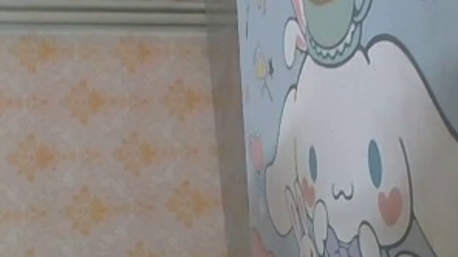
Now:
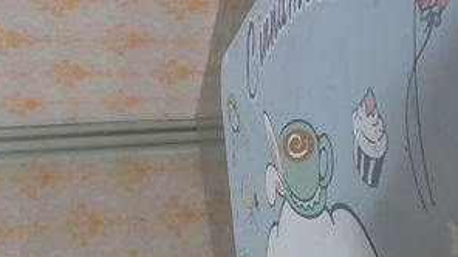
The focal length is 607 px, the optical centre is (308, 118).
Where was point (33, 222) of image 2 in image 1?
[32, 96]
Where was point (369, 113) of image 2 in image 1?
moved
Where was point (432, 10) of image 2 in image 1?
out of view
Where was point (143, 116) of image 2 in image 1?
out of view
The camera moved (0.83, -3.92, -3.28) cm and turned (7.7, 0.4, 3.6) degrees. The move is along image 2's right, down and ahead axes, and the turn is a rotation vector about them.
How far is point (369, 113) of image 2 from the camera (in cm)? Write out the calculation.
In image 1: it moved, so can't triangulate
Depth ≈ 10.5 cm
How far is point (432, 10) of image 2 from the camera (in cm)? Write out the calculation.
In image 1: out of view, so can't triangulate
Depth ≈ 8.4 cm
